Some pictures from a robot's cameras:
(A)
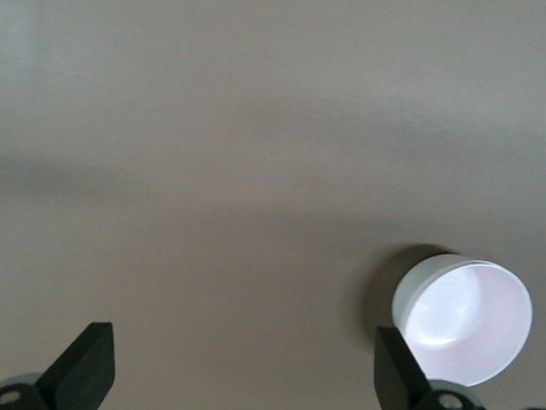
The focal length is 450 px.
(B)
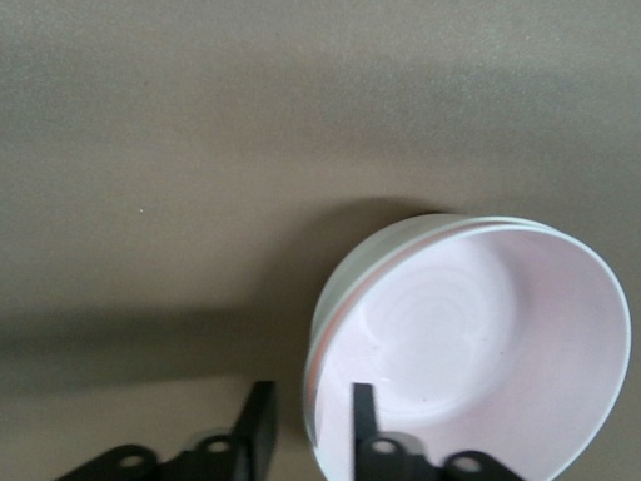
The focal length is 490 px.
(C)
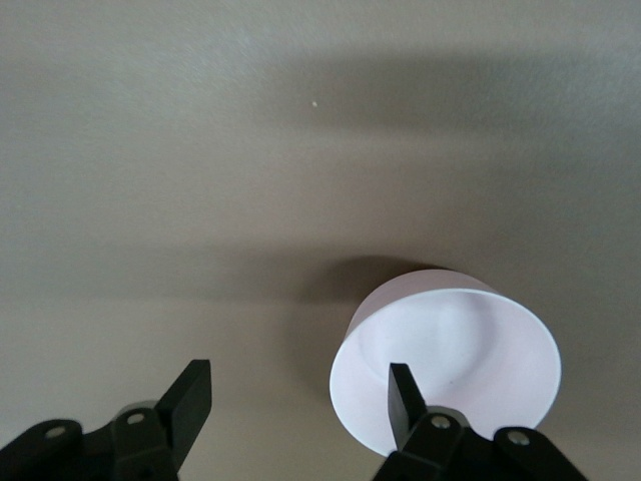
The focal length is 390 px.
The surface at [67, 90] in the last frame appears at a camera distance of 20.2 centimetres.
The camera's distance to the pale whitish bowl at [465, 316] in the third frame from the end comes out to 41.1 centimetres.
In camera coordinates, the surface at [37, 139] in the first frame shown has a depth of 33.5 centimetres.
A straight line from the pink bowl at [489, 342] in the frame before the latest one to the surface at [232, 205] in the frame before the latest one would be 11.4 centimetres long.
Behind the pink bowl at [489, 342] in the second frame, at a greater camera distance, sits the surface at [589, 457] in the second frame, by 5.1 centimetres.
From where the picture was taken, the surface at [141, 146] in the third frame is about 21.1 centimetres away.
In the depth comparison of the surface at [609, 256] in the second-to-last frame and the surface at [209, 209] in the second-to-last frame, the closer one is the surface at [209, 209] in the second-to-last frame.
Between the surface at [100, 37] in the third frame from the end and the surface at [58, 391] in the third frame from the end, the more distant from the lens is the surface at [100, 37] in the third frame from the end.
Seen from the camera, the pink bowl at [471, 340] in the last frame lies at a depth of 24.4 centimetres.
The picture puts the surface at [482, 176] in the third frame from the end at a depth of 39.8 centimetres.
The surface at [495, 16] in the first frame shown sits 36.5 centimetres from the camera.
